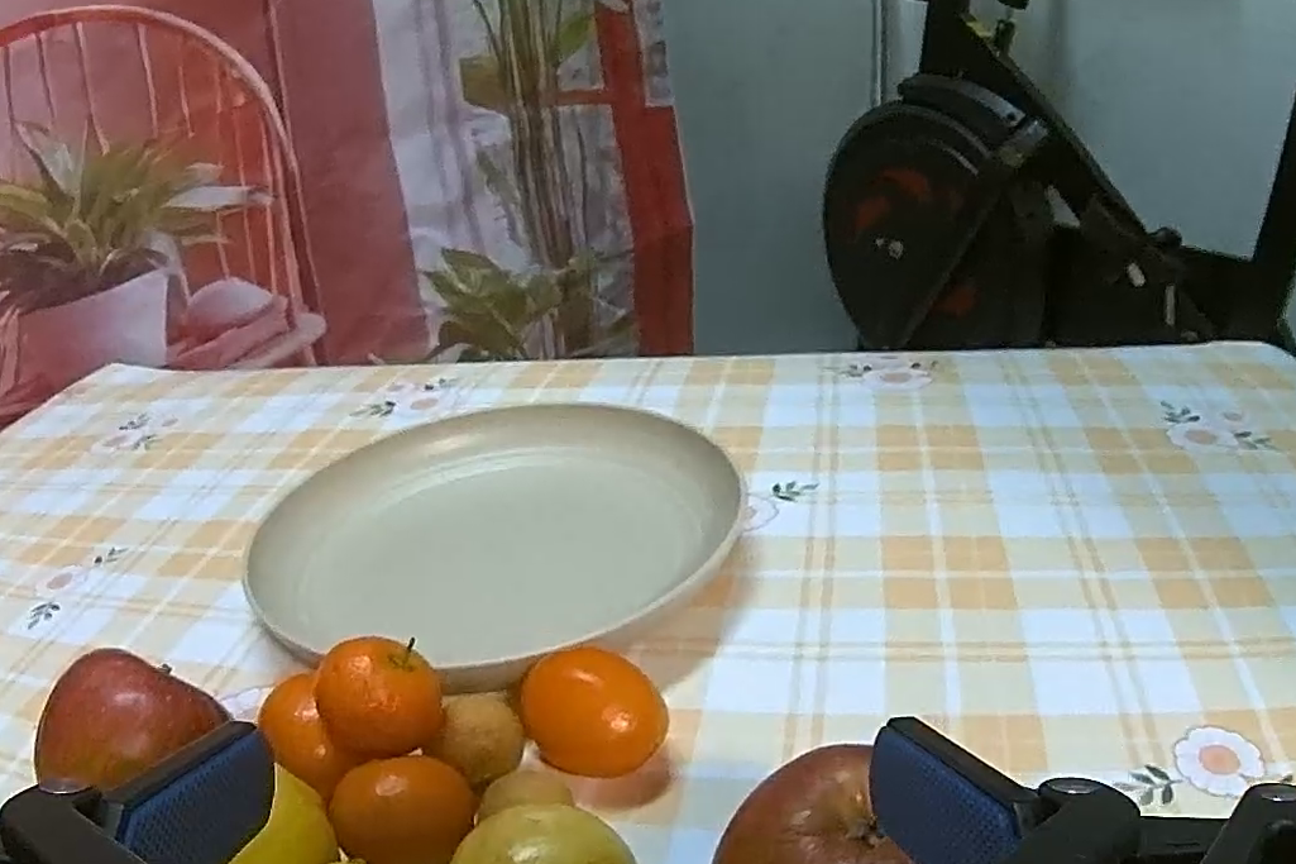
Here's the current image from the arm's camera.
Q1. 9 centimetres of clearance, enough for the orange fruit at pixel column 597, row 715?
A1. Yes.

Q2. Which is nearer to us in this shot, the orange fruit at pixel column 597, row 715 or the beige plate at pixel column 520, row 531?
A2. The orange fruit.

